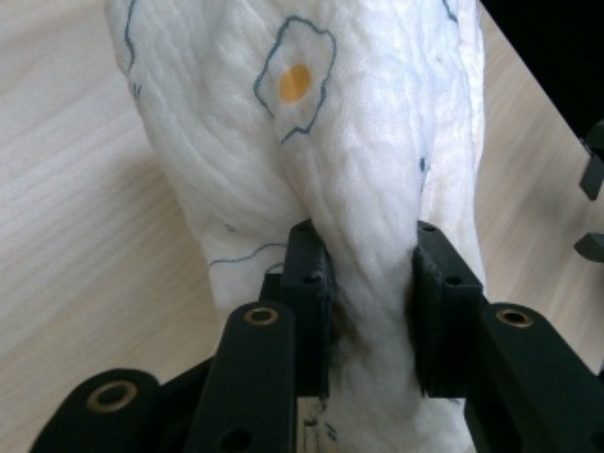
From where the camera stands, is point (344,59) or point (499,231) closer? Point (344,59).
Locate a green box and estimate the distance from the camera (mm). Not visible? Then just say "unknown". unknown
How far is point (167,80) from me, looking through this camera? 99 millimeters.
